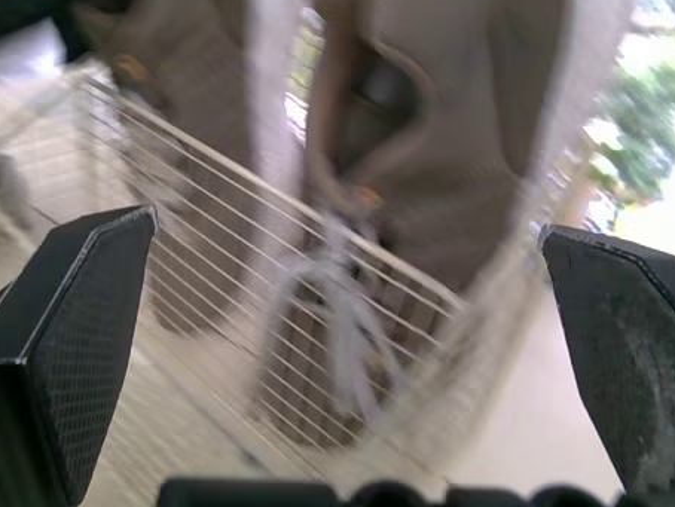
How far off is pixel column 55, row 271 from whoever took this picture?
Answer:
Roughly 69 millimeters.
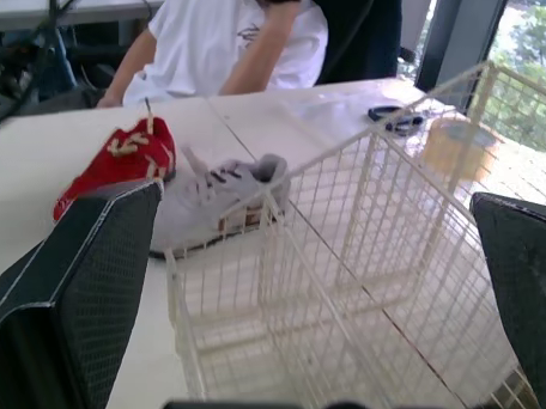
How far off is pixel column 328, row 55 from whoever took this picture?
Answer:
Roughly 1004 millimeters.
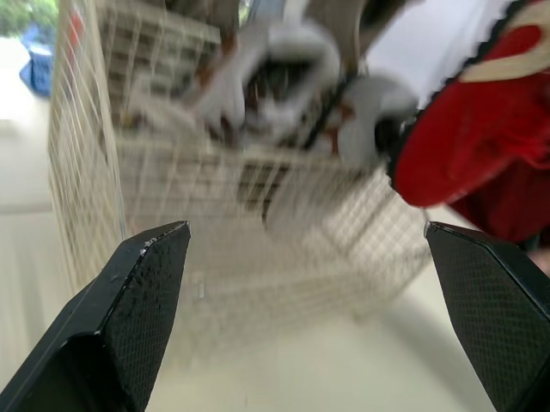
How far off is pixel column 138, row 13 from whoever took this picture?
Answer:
Roughly 177 millimeters.
